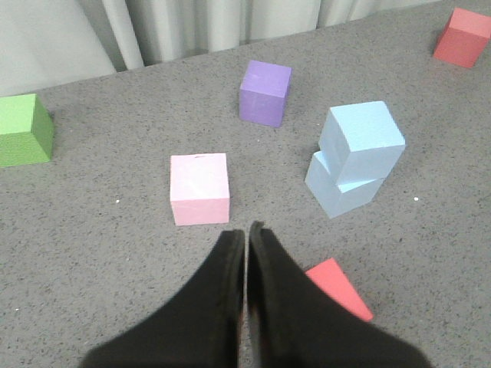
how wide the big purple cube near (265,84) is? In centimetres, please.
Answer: 6.2 cm
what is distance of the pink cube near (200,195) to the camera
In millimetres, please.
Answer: 395 mm
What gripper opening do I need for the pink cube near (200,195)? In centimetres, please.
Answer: 6.1 cm
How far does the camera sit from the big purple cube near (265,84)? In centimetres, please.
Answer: 49.4 cm
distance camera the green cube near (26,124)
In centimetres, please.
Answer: 44.0 cm
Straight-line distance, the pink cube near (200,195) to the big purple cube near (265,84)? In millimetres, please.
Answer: 185 mm
